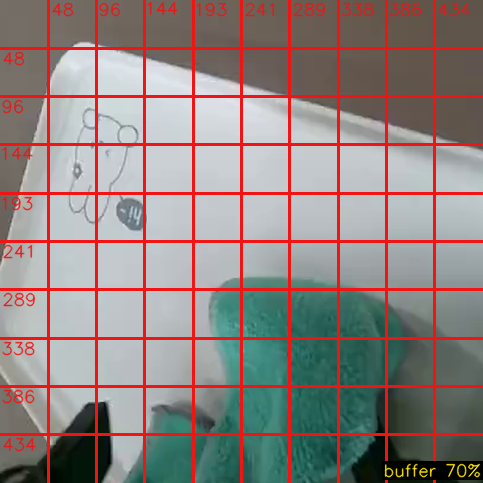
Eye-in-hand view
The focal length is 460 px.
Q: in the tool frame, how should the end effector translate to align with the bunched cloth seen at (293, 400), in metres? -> right by 0.019m, up by 0.013m
